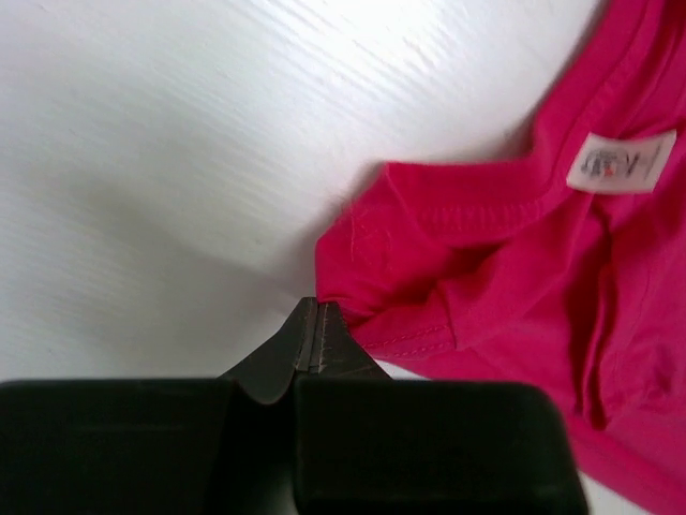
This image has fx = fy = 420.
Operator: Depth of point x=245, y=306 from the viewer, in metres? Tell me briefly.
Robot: Estimated at 0.177 m.
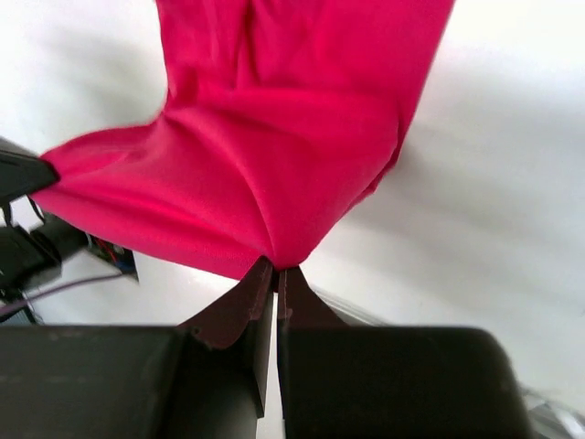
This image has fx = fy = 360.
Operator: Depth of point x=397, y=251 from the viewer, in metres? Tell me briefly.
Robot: Estimated at 0.302 m.
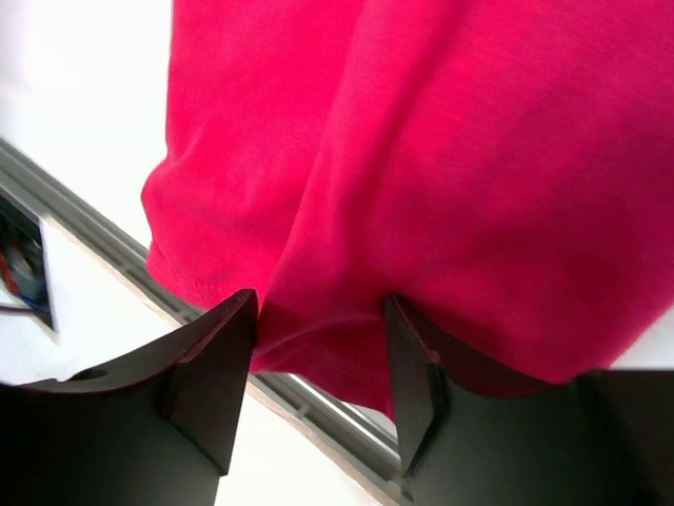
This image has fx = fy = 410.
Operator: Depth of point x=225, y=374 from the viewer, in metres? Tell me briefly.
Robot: Estimated at 0.112 m.
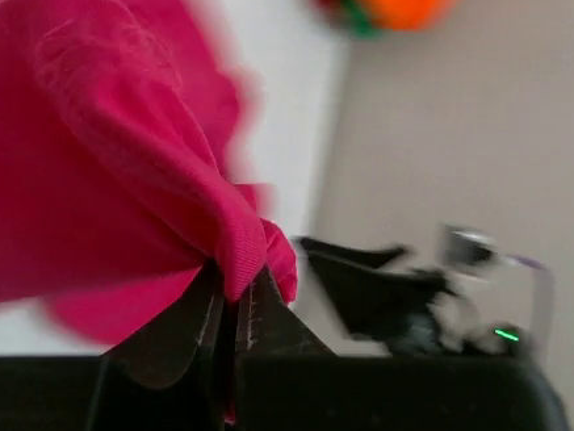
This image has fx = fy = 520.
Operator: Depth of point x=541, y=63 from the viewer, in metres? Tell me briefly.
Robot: Estimated at 0.766 m.
